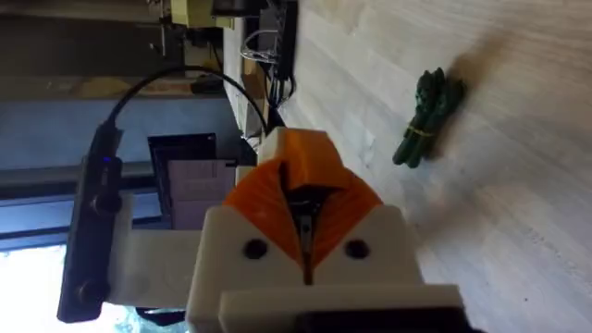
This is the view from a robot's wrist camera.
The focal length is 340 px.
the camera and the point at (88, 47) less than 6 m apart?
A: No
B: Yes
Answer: B
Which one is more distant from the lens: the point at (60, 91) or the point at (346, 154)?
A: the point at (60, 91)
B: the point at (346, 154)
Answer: A
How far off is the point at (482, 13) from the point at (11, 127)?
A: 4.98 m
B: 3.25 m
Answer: B
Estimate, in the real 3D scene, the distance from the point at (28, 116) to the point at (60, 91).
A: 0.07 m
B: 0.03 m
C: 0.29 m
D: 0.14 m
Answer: C
